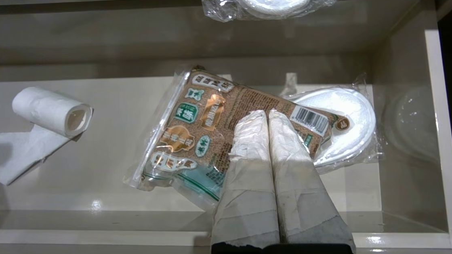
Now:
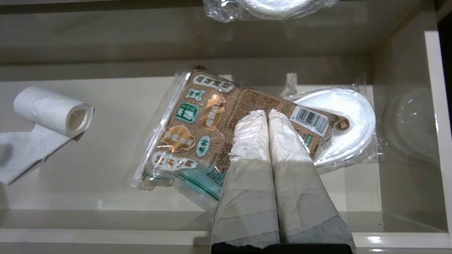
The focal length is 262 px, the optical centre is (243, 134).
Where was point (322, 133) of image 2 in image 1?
[321, 133]
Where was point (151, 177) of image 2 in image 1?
[150, 177]
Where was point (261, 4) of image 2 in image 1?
[260, 3]
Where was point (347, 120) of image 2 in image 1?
[347, 119]
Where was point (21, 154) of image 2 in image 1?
[20, 154]
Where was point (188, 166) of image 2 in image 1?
[188, 166]
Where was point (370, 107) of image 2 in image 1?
[370, 106]
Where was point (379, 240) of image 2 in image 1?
[379, 240]
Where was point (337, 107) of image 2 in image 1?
[337, 106]
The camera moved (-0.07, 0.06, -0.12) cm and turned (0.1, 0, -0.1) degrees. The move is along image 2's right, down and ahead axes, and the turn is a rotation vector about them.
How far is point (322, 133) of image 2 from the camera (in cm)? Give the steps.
Same point in image 1: (321, 133)
Lens distortion: small
Without the rotation = (321, 133) rotated by (-0.1, 0, 0.1) degrees = (321, 134)
Disparity in x = 321 - 322 = -1 px, too small to triangulate
Depth by eye: about 32.6 cm
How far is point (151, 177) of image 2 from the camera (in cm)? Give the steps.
Same point in image 1: (150, 177)
Lens distortion: small
Without the rotation = (150, 177) rotated by (-0.1, 0, 0.1) degrees = (150, 177)
Disparity in x = 150 - 151 = -1 px, too small to triangulate
Depth by eye: about 35.4 cm
